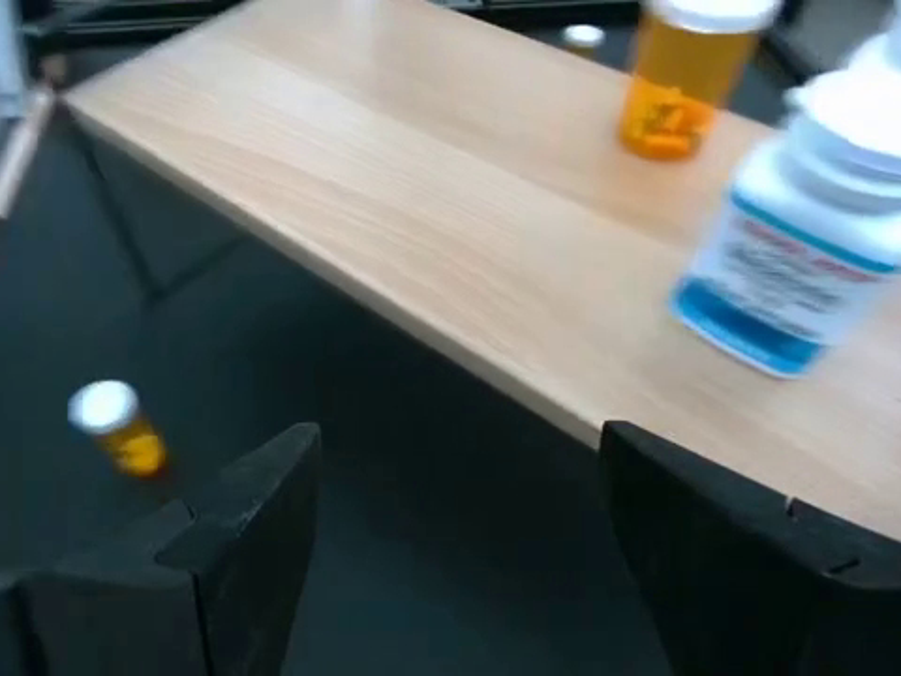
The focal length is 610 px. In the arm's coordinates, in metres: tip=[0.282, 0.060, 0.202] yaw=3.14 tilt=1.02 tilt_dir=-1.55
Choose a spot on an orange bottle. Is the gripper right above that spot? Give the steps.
Orange bottle: pixel (121, 430)
Spot straight below the gripper: (439, 666)
Offset right in the image ≈ -0.153 m
Offset up in the image ≈ 0.095 m
Image right, in the arm's axes = (cos(yaw), sin(yaw)) = (cos(3.14), sin(3.14)) = (-1.000, 0.002)
Image up, in the arm's axes = (-sin(yaw), cos(yaw)) = (-0.002, -1.000)
Move = offset right · image right + offset up · image up = -0.153 · (-1.000, 0.002) + 0.095 · (-0.002, -1.000) = (0.153, -0.095) m
New position = tip + move = (0.282, 0.060) + (0.153, -0.095) = (0.435, -0.035) m
Distance to move = √(0.153² + (-0.095)²) = 0.180 m
Lined up (within 0.02 m)? 0.180 ≥ 0.02, so no
